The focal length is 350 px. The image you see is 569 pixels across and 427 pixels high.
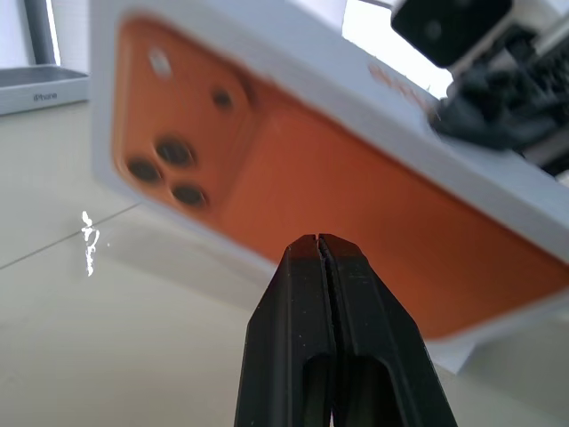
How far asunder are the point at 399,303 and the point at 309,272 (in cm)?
1.8

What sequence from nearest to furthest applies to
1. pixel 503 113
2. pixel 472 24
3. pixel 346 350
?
pixel 346 350, pixel 503 113, pixel 472 24

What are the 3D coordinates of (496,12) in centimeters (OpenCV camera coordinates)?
(9.0, -8.7, 14.7)

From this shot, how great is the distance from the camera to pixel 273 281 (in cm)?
7.3

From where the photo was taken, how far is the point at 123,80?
119 millimetres

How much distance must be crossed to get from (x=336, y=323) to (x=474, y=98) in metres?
0.087

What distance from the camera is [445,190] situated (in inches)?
4.54

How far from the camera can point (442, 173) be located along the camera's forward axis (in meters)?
0.113

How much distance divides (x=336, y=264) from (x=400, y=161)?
56 millimetres

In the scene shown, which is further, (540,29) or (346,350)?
(540,29)

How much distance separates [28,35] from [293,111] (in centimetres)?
100.0

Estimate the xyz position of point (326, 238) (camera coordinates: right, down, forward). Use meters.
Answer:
(0.010, 0.006, 0.088)

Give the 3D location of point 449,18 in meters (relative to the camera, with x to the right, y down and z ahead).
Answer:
(0.074, -0.089, 0.154)

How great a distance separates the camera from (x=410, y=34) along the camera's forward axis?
16.6 centimetres

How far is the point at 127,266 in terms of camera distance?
231mm

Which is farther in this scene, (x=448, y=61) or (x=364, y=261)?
(x=448, y=61)

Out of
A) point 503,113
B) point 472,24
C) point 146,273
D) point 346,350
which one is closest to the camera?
point 346,350

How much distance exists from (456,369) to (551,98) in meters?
0.151

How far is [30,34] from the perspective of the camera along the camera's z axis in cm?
80.7

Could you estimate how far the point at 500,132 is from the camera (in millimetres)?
108

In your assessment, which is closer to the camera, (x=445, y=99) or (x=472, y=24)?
(x=445, y=99)

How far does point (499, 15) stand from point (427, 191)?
95mm

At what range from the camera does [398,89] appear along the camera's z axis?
0.402ft
